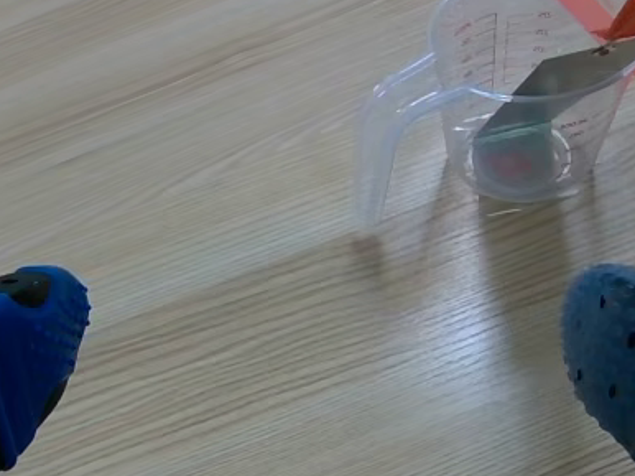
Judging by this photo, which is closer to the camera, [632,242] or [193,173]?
[632,242]

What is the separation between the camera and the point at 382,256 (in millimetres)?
338

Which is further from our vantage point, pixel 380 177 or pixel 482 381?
pixel 380 177

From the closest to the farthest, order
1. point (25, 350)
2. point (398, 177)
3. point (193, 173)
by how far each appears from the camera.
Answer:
point (25, 350) < point (398, 177) < point (193, 173)

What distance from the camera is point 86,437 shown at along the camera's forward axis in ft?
1.01

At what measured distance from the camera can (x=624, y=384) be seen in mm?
99

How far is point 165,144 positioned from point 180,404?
7.02 inches

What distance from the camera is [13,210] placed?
40.2 centimetres

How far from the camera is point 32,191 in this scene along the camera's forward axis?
409 millimetres

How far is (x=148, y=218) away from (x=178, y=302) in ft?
0.21

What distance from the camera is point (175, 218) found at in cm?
37.6

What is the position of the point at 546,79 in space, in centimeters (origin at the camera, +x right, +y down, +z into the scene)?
(8.8, -6.1, 25.9)

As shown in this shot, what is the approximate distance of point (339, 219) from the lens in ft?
1.17

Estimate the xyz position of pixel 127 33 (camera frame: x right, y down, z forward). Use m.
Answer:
(-0.144, -0.155, 0.488)

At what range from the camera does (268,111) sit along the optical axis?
41.3 cm

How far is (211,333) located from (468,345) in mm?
127

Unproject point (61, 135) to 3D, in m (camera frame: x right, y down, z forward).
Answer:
(-0.175, -0.070, 0.435)

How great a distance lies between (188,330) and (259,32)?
23.3 centimetres

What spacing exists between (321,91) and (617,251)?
0.649ft

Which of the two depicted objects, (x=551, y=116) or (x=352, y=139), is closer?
(x=551, y=116)

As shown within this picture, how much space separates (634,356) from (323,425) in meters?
0.21

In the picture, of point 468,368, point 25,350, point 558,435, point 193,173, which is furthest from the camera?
point 193,173

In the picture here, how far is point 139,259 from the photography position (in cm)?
36.3
